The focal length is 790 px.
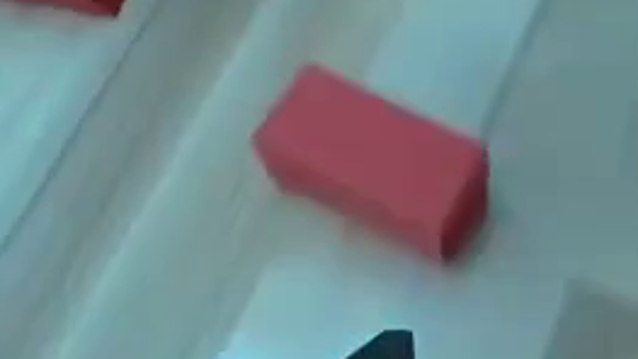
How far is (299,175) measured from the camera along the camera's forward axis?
0.23 meters

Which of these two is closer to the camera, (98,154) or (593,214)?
(593,214)

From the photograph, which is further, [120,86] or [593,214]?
[120,86]

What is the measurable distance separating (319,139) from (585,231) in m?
0.09

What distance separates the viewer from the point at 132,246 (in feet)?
0.83

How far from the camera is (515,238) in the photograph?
0.23m

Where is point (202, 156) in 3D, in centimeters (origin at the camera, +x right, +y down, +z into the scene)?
(-3.5, -0.7, 26.3)

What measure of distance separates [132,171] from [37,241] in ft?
0.11

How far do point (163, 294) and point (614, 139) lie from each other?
0.15m

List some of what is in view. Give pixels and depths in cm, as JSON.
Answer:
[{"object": "red block", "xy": [369, 156], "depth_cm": 22.1}]

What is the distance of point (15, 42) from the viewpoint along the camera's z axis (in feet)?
0.96

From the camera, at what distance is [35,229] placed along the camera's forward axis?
0.26 metres

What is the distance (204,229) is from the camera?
0.827 feet

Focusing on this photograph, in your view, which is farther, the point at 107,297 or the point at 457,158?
the point at 107,297

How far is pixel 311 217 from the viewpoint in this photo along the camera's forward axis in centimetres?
24.8

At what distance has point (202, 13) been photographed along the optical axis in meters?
0.29

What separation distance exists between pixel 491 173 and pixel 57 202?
0.442 ft

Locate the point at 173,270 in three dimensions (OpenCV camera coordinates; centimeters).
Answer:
(-4.2, 2.8, 24.8)
